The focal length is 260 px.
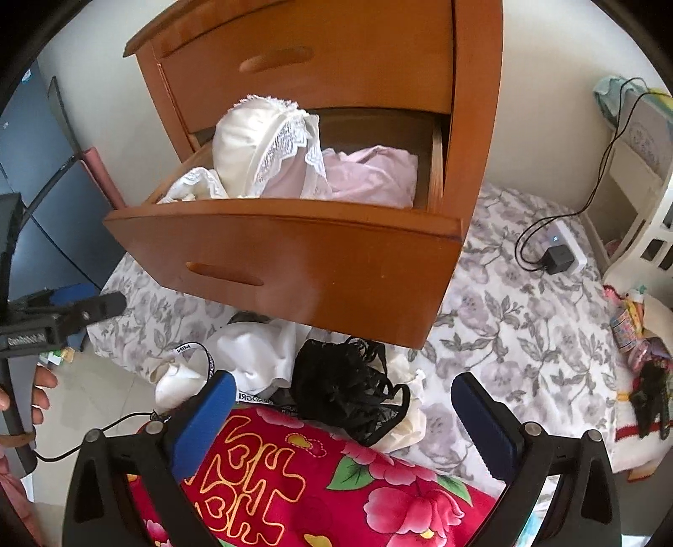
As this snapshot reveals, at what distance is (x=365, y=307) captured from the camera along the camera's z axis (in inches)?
7.82

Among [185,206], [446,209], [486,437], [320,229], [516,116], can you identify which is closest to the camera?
[486,437]

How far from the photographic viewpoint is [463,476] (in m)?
0.250

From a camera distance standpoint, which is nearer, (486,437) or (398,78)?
(486,437)

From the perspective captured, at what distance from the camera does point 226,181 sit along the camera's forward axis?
237 millimetres

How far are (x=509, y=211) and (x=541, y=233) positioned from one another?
0.306 ft

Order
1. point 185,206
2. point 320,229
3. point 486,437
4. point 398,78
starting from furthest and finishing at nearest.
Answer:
point 398,78 → point 185,206 → point 320,229 → point 486,437

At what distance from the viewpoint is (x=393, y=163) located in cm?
26.6

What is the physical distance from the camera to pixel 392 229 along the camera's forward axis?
12.5cm

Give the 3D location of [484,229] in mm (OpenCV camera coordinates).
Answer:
(296, -137, 465)

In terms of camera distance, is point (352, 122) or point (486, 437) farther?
point (352, 122)

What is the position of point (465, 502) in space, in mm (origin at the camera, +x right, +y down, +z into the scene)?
(113, 189, 159)

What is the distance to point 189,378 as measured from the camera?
22.1cm

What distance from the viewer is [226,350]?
0.288 metres

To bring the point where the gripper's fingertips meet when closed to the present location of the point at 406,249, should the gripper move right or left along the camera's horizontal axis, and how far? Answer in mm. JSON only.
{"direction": "right", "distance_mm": 34}

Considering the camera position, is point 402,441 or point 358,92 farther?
point 402,441

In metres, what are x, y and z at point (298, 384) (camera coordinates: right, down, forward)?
(-0.047, 0.098, 0.272)

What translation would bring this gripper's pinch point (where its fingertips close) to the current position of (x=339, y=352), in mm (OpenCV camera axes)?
(-3, 23, 142)

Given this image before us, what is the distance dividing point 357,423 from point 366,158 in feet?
0.959

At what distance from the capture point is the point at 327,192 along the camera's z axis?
22.5 centimetres

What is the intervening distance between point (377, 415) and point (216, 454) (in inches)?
6.71

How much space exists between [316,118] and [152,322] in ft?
1.671

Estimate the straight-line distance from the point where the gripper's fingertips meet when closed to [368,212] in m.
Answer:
0.082

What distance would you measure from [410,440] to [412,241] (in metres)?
0.253

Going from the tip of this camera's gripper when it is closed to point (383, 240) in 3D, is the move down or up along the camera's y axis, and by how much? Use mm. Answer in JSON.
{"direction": "up", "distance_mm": 66}

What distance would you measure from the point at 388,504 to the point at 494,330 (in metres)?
0.310

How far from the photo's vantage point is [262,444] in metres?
0.182
